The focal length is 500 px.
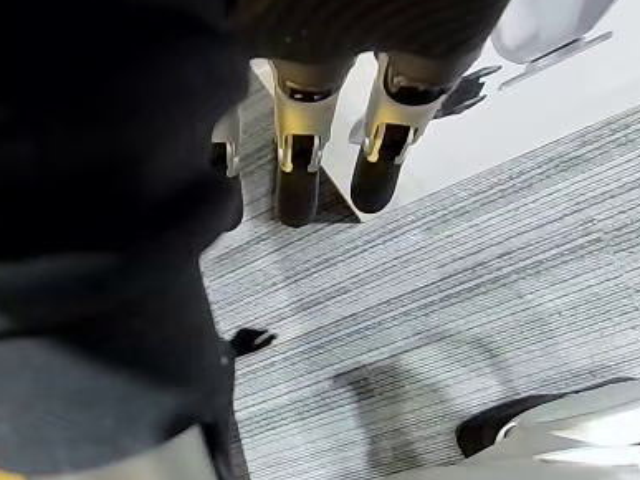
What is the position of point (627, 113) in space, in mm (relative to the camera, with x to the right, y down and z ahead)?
(311, -126, 568)

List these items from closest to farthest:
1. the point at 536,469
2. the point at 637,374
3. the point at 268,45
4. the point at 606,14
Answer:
the point at 268,45 → the point at 536,469 → the point at 606,14 → the point at 637,374

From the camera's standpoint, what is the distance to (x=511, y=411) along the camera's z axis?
54.0 cm

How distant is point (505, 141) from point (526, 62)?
0.127m

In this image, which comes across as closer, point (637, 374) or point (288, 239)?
point (637, 374)

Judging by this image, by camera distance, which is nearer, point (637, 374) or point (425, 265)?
point (637, 374)

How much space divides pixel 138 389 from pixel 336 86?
11.1cm

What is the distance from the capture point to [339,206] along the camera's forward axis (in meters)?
0.677

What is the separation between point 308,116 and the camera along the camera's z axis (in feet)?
0.507

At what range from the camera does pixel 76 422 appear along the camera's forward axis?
0.056 meters

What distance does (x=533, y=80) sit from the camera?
47.2 centimetres

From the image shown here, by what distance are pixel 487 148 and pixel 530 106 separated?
6.1cm

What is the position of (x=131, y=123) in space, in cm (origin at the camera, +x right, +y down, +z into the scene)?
(-1.8, -1.1, 4.8)

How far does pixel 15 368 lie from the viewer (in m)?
0.052

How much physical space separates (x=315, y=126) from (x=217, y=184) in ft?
0.340

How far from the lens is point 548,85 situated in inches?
19.26

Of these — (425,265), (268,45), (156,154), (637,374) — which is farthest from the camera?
(425,265)

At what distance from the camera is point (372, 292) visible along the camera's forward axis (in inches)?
24.96

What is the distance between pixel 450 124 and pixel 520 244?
0.164 m

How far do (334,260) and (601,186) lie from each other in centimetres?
29.8

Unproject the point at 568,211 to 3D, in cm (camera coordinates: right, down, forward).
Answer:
(25.5, -2.7, 56.0)

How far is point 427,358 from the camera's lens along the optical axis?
0.591 meters
